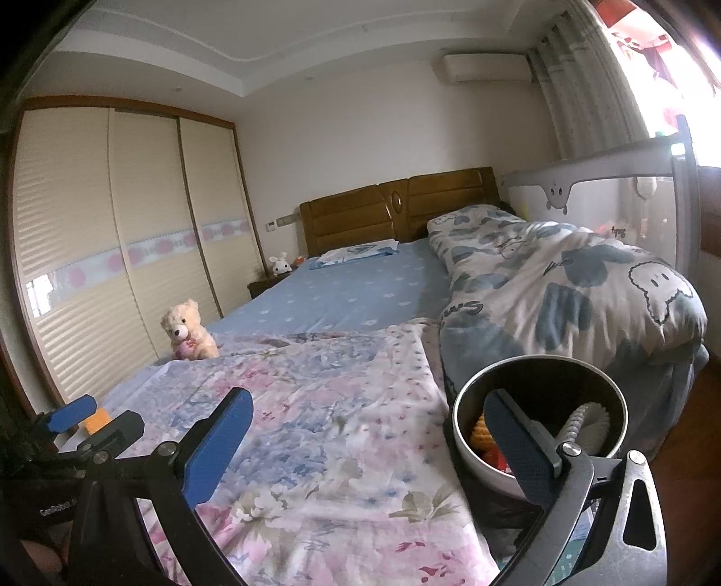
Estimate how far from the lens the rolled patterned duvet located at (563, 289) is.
16.3 in

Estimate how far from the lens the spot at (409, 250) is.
76.2 in

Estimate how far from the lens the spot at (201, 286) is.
74.9 in

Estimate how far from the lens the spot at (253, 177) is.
96.5 in

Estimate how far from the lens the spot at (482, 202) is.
81.8 in

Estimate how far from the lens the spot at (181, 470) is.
2.3 in

